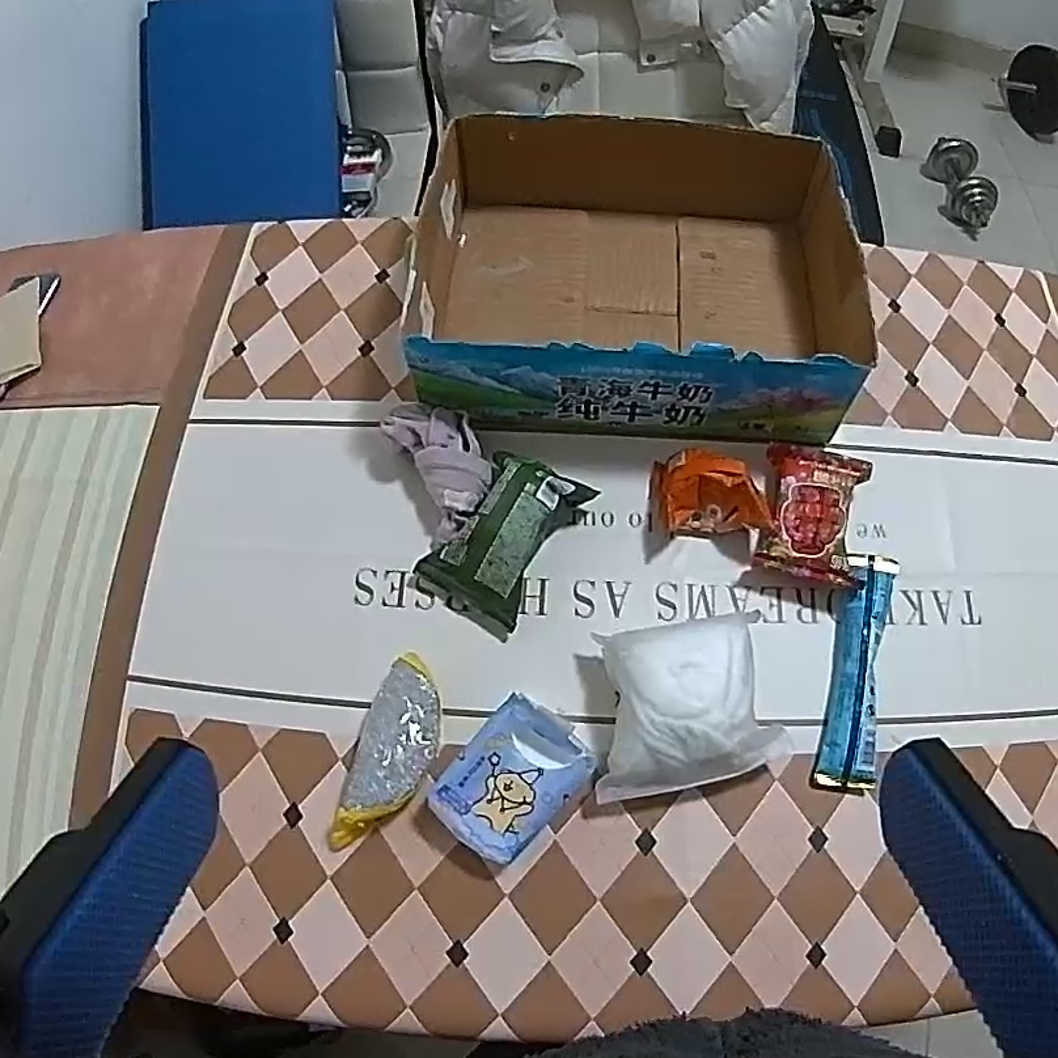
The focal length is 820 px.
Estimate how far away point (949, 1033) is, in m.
0.94
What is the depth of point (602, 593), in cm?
58.7
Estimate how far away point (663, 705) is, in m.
0.51
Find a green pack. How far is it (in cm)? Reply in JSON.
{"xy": [495, 536], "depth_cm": 57.7}
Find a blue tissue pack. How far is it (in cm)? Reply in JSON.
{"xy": [508, 778], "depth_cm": 51.5}
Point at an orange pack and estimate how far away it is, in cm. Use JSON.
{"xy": [706, 492], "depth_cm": 58.3}
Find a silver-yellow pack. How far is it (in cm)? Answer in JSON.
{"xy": [390, 745], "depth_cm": 52.3}
